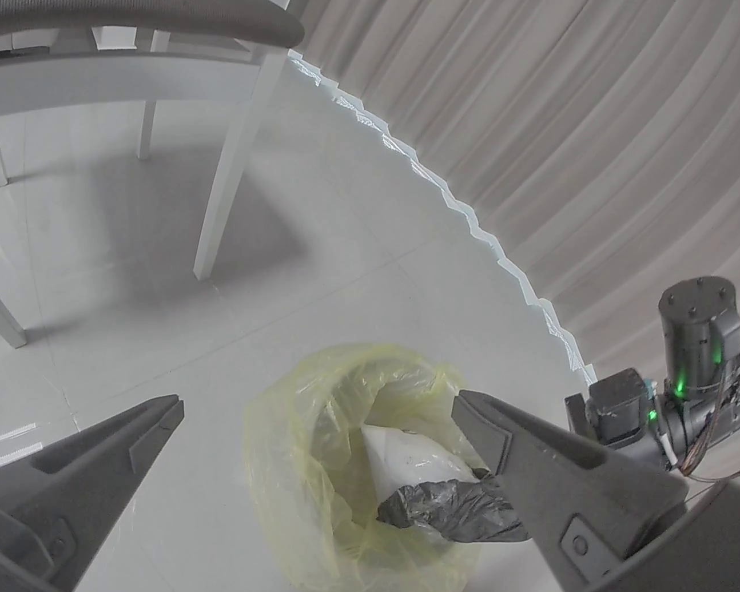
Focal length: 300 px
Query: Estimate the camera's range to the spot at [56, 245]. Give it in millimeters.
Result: 329
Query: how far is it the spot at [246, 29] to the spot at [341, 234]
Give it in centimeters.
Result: 62.3
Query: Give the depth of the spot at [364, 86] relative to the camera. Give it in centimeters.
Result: 138.4
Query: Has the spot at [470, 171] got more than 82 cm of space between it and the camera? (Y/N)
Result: Y.
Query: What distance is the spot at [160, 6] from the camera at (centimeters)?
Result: 10.4
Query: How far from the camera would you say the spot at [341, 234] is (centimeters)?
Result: 78.3
